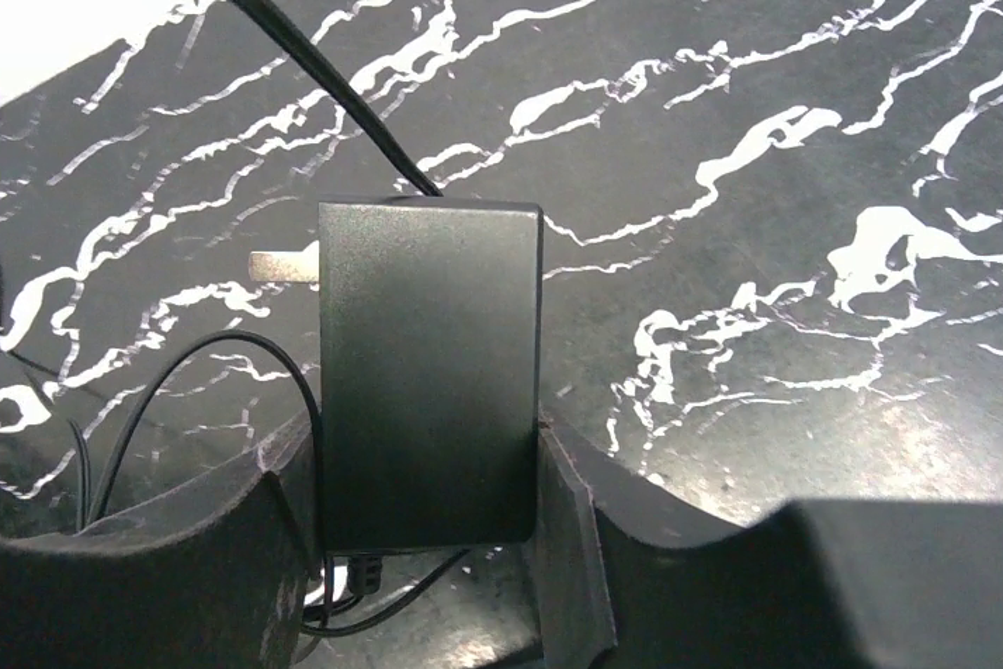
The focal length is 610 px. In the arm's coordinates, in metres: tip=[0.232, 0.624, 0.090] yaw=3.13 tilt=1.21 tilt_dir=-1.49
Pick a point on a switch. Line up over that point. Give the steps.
Switch: pixel (429, 352)
Spot straight below the gripper: (431, 415)
Gap right in the image ≈ 0.008 m
Gap up in the image ≈ 0.006 m
Image right, in the arm's axes = (cos(yaw), sin(yaw)) = (cos(3.13), sin(3.13)) = (-1.000, 0.012)
Image up, in the arm's axes = (-sin(yaw), cos(yaw)) = (-0.012, -1.000)
Move = gap right × image right + gap up × image up = 0.008 × (-1.000, 0.012) + 0.006 × (-0.012, -1.000) = (-0.008, -0.006) m
New position = tip + move = (0.232, 0.624) + (-0.008, -0.006) = (0.224, 0.618) m
Distance to move = √((-0.008)² + (-0.006)²) = 0.010 m
Lined up before the move (within 0.02 m)? 0.010 < 0.02, so yes
